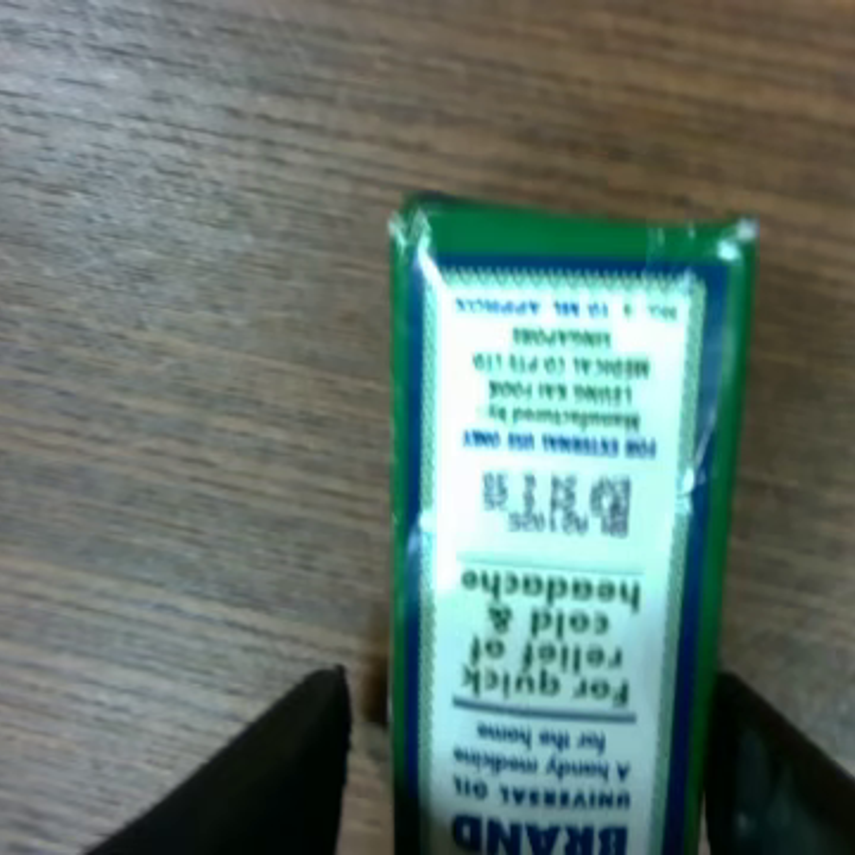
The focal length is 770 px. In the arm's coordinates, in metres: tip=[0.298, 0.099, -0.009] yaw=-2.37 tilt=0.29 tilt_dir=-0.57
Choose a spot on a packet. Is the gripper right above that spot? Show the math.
Packet: at (571, 317)
Where the gripper would land: (523, 707)
Offset right in the picture ≈ 0.006 m
Offset up in the picture ≈ 0.047 m
Picture right, in the arm's axes = (cos(yaw), sin(yaw)) = (cos(-2.37), sin(-2.37)) = (-0.717, -0.697)
Picture up, in the arm's axes = (-sin(yaw), cos(yaw)) = (0.697, -0.717)
Move = offset right * picture right + offset up * picture up = 0.006 * (-0.717, -0.697) + 0.047 * (0.697, -0.717) = (0.028, -0.038) m
New position = tip + move = (0.298, 0.099) + (0.028, -0.038) = (0.326, 0.061) m
Distance to move = sqrt(0.028^2 + (-0.038)^2) = 0.047 m
Lined up (within 0.02 m)? 0.047 >= 0.02, so no
